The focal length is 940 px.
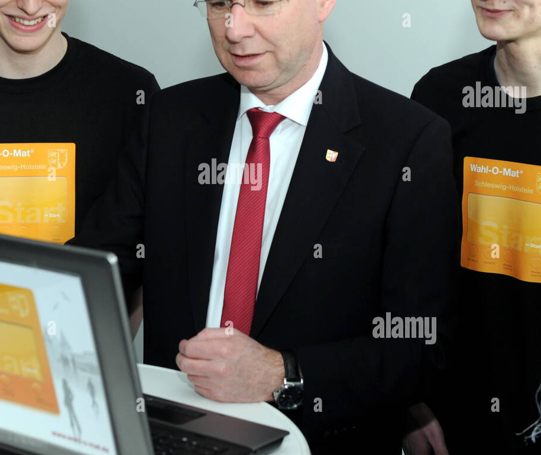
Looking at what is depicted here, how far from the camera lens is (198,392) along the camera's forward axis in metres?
1.72

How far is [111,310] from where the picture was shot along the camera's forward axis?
1166mm

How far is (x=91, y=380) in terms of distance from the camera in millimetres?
1229

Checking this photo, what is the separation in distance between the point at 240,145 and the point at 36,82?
657mm

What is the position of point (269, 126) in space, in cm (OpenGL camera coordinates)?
(0, 22, -201)

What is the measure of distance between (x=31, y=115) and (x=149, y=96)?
31 cm

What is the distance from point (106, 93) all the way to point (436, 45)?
120 cm

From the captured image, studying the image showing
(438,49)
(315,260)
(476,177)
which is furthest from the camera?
(438,49)

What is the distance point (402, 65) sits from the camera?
3.16 metres

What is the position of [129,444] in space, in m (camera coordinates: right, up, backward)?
(-0.19, -0.29, -1.24)

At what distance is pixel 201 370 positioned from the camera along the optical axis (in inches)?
66.5

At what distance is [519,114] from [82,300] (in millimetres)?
1412

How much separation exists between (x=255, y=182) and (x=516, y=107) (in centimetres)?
71

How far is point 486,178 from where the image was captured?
2.30 m

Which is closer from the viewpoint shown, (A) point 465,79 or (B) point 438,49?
(A) point 465,79

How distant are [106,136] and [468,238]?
37.6 inches

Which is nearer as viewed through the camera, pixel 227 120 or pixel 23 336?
pixel 23 336

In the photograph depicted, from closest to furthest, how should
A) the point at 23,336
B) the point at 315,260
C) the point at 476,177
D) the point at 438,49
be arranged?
the point at 23,336 → the point at 315,260 → the point at 476,177 → the point at 438,49

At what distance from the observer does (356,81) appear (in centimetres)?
210

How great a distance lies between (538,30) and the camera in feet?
7.29

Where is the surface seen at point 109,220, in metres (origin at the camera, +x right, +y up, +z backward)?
(-0.37, 0.02, -2.12)

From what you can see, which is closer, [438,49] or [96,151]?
[96,151]

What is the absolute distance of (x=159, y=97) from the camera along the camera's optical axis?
220 cm
